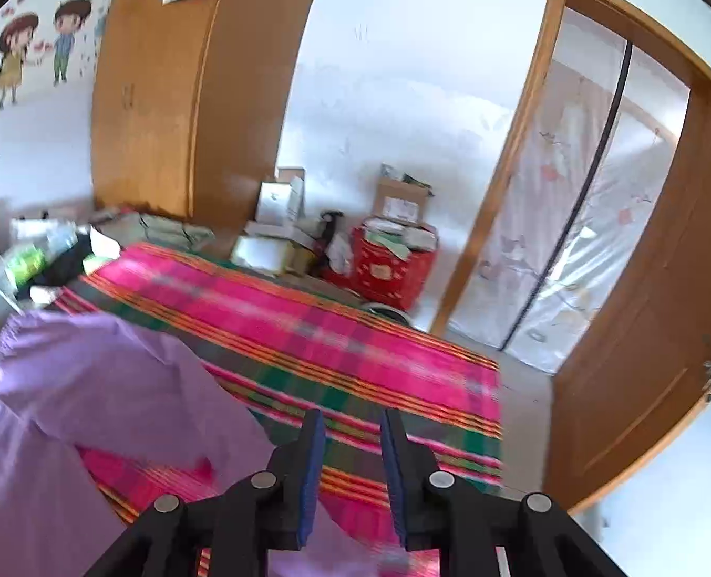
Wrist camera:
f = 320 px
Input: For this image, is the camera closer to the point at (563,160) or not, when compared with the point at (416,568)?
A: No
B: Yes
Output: A: No
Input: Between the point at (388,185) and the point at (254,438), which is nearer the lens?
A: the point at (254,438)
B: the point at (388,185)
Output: A: the point at (254,438)
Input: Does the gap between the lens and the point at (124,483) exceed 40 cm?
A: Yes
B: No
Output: B: No
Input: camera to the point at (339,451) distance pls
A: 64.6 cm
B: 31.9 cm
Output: B: 31.9 cm
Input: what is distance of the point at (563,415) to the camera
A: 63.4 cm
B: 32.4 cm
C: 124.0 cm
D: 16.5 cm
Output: C: 124.0 cm
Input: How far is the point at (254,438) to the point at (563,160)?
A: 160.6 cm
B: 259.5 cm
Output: A: 160.6 cm
